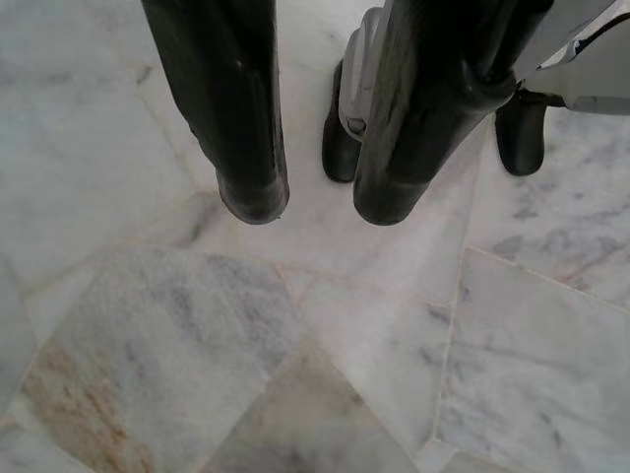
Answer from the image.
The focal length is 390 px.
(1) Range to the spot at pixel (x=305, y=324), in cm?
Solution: about 62.3 centimetres
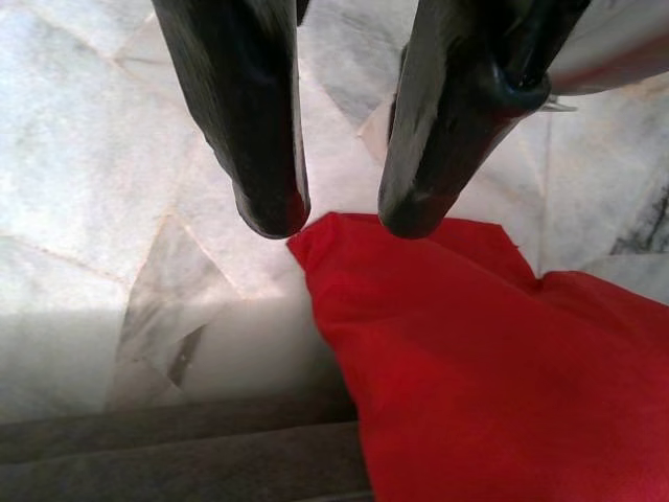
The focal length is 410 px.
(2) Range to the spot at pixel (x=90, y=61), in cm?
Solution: about 55.3 centimetres
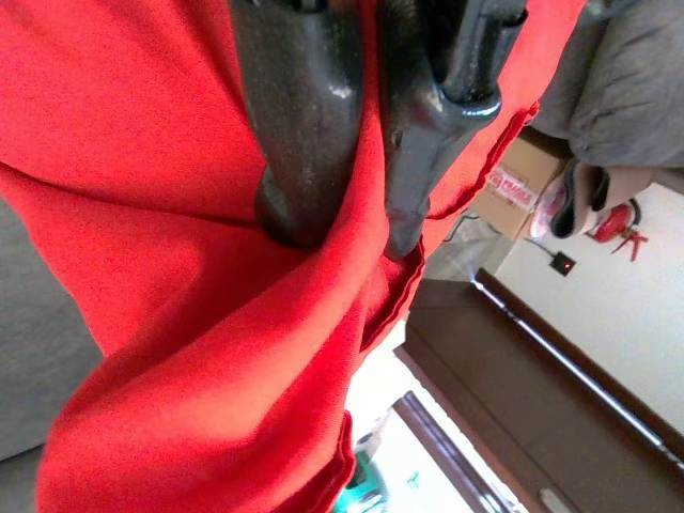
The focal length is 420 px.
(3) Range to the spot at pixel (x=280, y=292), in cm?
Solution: about 6.1 centimetres
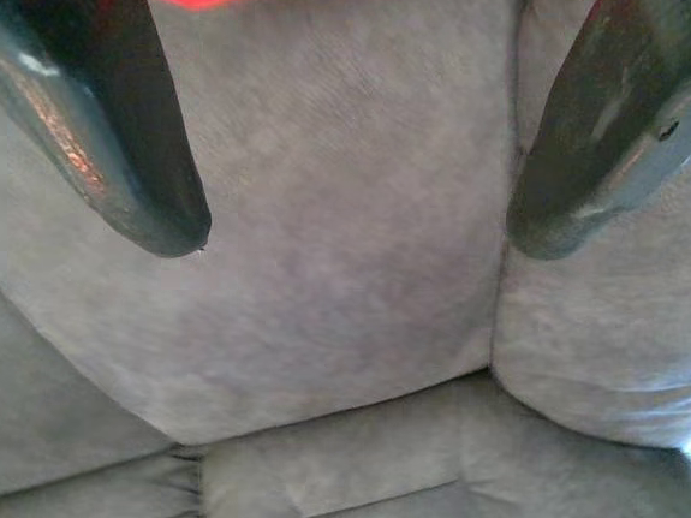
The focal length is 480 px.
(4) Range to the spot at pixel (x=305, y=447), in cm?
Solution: about 64.9 centimetres
